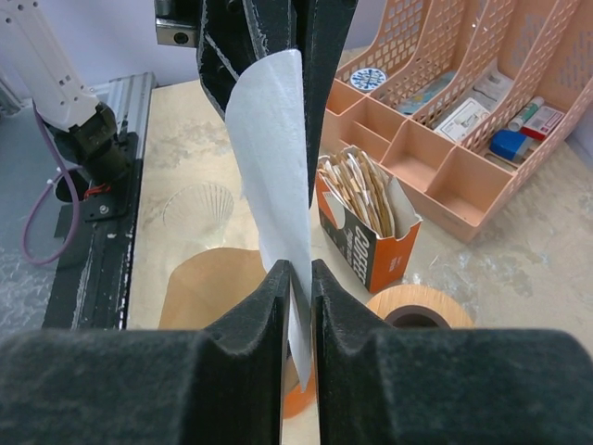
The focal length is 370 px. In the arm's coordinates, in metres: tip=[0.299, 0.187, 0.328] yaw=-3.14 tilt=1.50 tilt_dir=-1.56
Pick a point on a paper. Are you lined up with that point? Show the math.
Paper: at (270, 139)
Going straight down, the gripper lands at: (299, 265)
Gap right in the picture ≈ -0.006 m
Gap up in the picture ≈ 0.027 m
Picture right, in the arm's axes = (cos(yaw), sin(yaw)) = (cos(-3.14), sin(-3.14)) = (-1.000, -0.002)
Picture up, in the arm's axes = (-sin(yaw), cos(yaw)) = (0.002, -1.000)
Move = gap right × picture right + gap up × picture up = -0.006 × (-1.000, -0.002) + 0.027 × (0.002, -1.000) = (0.006, -0.027) m
Goal = tip + move = (0.299, 0.187) + (0.006, -0.027) = (0.305, 0.160) m
Length of the move = √(0.006² + (-0.027)²) = 0.028 m
Lined up (within 0.02 m)? 0.028 ≥ 0.02, so no
